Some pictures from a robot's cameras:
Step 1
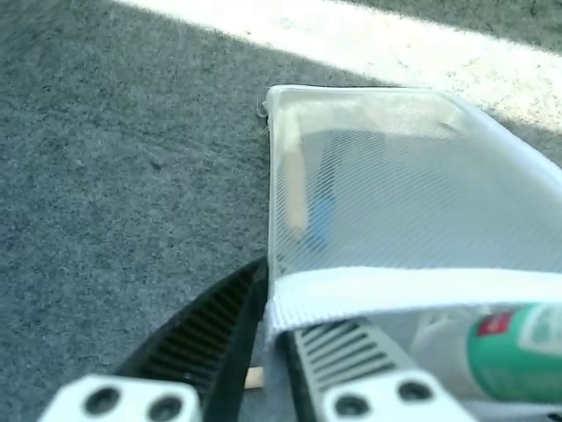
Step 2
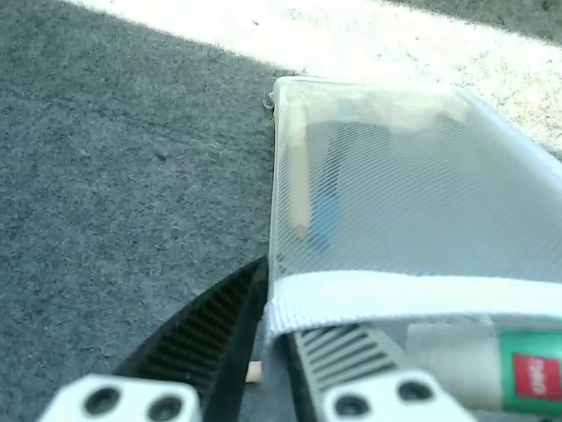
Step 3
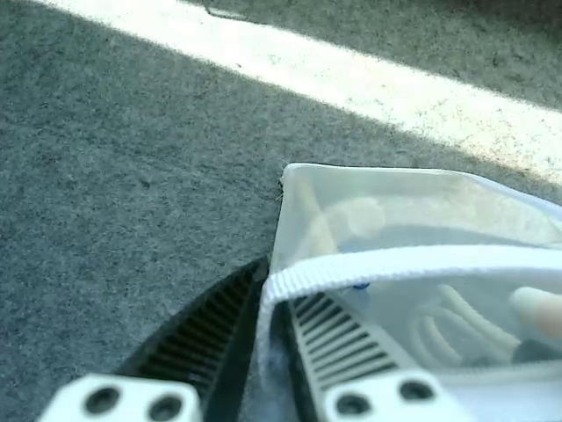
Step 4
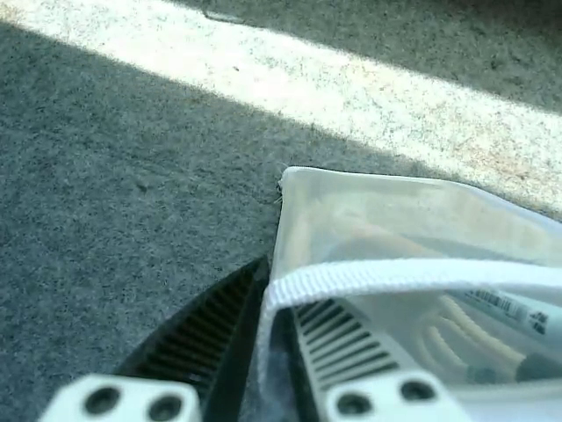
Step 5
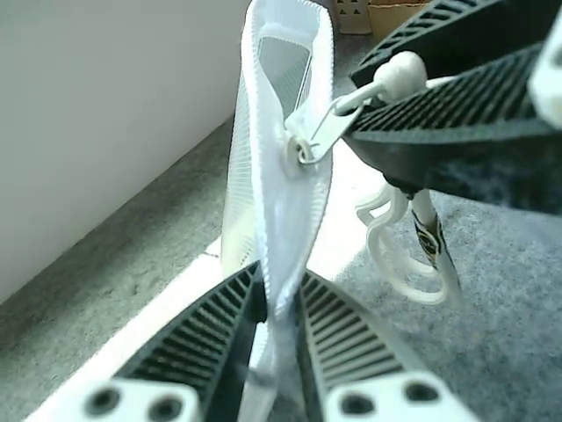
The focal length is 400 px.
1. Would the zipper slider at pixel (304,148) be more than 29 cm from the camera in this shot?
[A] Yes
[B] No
B
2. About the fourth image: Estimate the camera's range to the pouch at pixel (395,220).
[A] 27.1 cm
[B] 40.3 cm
A
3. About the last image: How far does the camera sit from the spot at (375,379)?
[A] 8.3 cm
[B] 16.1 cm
A
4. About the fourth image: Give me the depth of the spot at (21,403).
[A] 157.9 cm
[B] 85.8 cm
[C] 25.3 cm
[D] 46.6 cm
C
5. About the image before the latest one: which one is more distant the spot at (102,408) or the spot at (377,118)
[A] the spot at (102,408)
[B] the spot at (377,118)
B
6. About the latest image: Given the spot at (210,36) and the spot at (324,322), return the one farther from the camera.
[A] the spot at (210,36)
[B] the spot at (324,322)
A
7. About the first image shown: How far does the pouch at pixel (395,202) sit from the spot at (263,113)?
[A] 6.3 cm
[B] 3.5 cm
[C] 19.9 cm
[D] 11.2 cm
D
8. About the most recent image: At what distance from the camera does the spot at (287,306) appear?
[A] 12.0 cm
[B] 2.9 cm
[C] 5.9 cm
A
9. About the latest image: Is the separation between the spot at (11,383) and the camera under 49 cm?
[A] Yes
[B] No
A
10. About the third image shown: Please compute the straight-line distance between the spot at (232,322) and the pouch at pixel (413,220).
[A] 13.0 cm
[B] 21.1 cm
B
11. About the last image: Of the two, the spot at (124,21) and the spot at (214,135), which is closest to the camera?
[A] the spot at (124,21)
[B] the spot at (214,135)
A
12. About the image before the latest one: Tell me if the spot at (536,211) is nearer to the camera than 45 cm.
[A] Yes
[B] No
A
